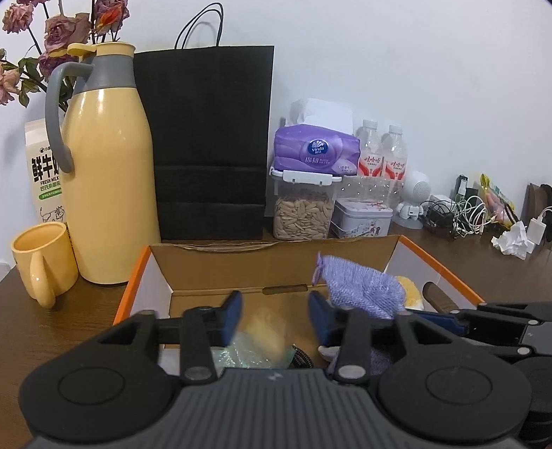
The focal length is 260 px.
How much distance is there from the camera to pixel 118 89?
0.802 ft

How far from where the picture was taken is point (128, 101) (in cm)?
26.1

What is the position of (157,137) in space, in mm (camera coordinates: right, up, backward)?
(-194, 143, -383)

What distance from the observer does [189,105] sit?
0.371 metres

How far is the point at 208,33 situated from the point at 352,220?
18.13 inches

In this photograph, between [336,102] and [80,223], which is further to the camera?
[336,102]

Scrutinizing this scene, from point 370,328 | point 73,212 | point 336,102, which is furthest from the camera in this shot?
point 336,102

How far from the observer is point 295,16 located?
414 millimetres

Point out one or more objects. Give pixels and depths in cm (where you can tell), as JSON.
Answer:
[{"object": "pale green crinkly wrapper", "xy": [249, 355]}, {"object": "black paper bag", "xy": [210, 144], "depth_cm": 39.8}, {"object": "yellow mug", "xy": [42, 256]}]

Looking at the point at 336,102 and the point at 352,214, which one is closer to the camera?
the point at 352,214

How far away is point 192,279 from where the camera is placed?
29.7cm

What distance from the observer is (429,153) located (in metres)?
0.580

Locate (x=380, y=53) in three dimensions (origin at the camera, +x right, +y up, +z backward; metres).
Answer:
(0.233, 0.385, -0.465)

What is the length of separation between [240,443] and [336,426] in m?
0.020

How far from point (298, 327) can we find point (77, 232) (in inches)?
11.70

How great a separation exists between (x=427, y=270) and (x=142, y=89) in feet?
1.630

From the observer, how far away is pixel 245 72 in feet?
1.168

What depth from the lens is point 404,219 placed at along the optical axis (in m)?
0.584
